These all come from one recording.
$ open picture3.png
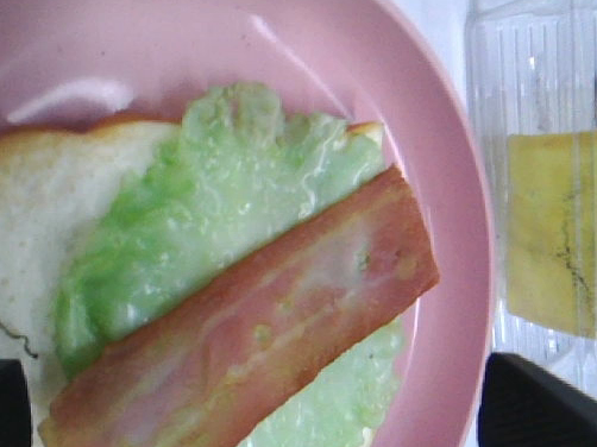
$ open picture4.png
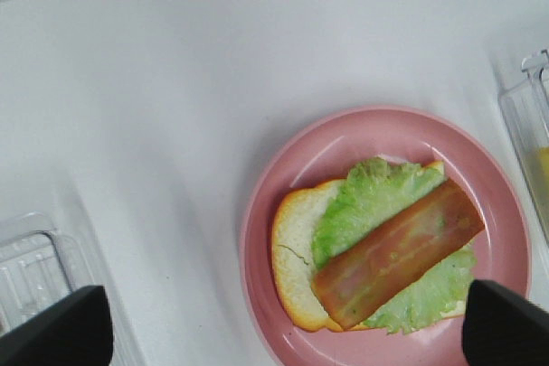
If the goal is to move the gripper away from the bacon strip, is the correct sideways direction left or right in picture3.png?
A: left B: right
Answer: B
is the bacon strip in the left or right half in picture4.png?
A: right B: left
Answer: A
